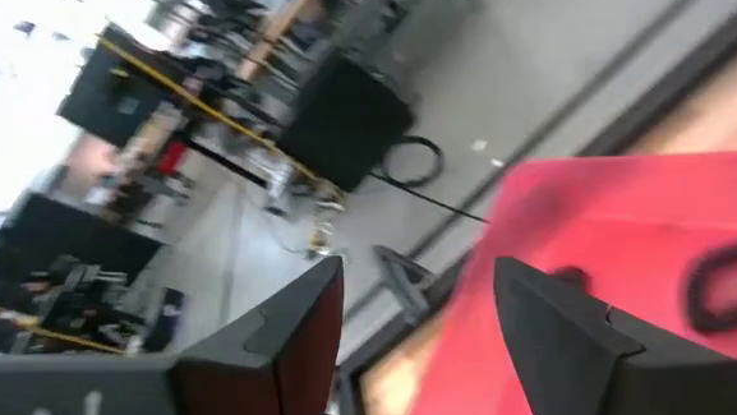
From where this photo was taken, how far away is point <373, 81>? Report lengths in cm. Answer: 214 centimeters
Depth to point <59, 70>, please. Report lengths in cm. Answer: 377 centimeters
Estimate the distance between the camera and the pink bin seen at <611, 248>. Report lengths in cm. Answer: 28 centimeters
